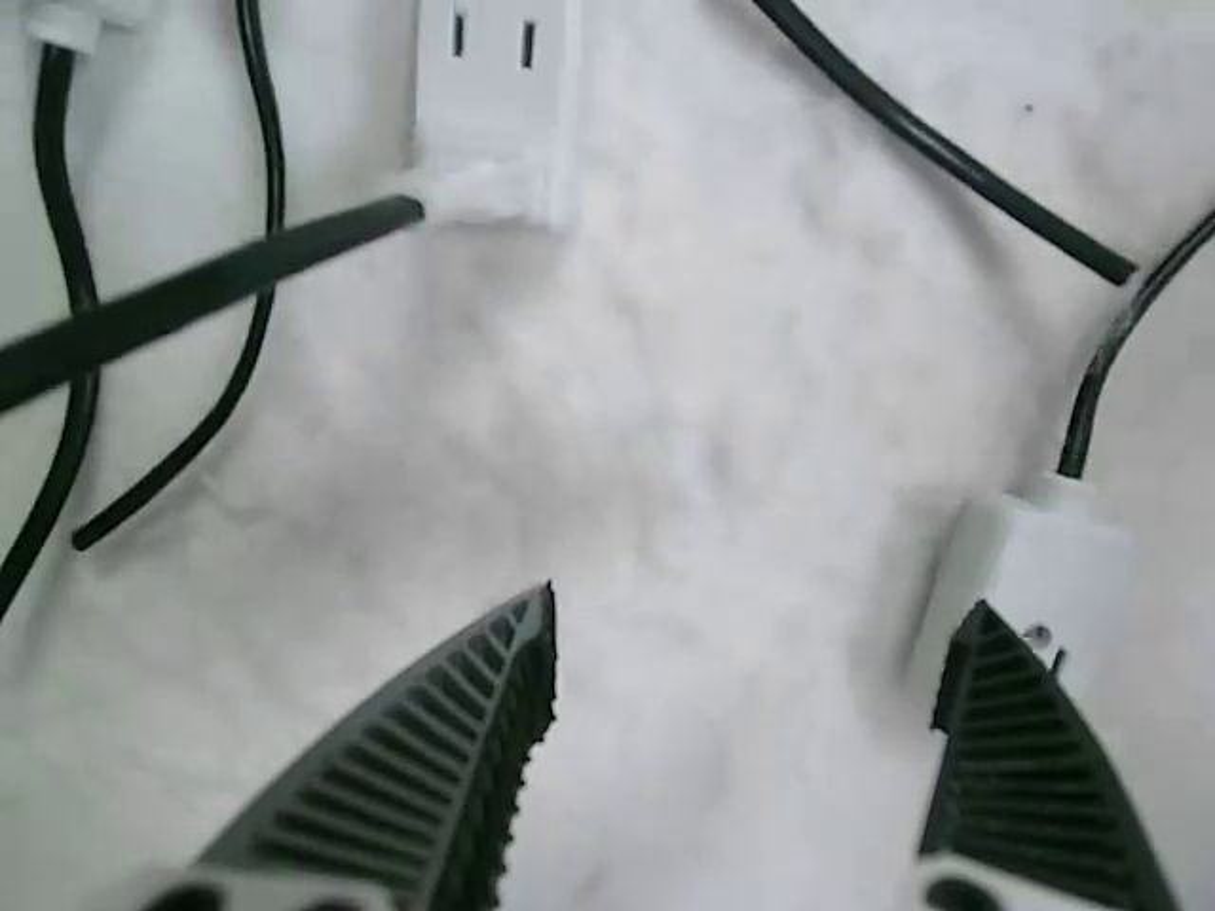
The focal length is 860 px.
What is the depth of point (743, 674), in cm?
19.6
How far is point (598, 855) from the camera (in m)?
0.210
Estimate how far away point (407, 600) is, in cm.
19.5
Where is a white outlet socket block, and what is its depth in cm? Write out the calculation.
Position in the image: (500, 61)
Edge pixels: (418, 111), (578, 115)
Size in the image = √((578 - 418)² + (115 - 111)²) = 160 px
Physical size ≈ 3.0 cm
Depth = focal length · physical size / size in the image = 860 · 3.0 / 160 = 16.1 cm
